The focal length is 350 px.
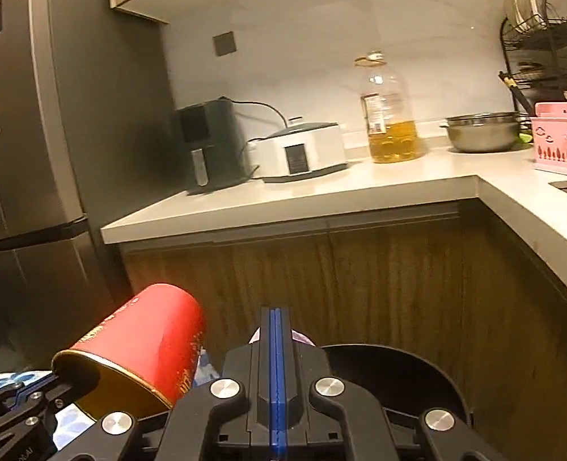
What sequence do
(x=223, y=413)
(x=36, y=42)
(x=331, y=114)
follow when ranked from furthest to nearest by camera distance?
(x=331, y=114), (x=36, y=42), (x=223, y=413)

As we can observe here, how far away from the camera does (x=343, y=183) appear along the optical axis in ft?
2.588

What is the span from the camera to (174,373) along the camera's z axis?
0.510 feet

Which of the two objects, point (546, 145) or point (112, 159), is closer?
point (546, 145)

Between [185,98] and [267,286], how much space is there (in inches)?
35.58

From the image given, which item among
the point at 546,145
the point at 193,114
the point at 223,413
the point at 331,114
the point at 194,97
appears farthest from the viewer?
the point at 194,97

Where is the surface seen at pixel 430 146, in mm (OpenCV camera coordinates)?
(510, -290, 1118)

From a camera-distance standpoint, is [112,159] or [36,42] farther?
[112,159]

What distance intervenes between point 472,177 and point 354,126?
0.640 m

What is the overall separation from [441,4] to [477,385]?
1228 mm

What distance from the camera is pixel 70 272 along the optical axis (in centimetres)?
85.8

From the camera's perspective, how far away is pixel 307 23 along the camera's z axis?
3.693 feet

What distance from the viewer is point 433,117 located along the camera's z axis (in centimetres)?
111.5

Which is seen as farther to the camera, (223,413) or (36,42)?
(36,42)

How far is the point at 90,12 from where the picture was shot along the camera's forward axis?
2.791 ft

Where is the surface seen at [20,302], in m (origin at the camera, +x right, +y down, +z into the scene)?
(-0.966, 0.265, 1.004)

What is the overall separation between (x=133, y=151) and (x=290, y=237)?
659mm

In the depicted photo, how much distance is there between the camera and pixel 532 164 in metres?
0.635

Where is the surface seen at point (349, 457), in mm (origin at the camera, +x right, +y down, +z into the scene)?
(14, 47, 61)

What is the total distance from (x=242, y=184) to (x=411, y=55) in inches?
29.60

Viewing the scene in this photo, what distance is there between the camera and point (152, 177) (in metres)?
1.173

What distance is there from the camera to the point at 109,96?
96.7 cm

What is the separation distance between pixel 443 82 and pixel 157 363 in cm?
125.4
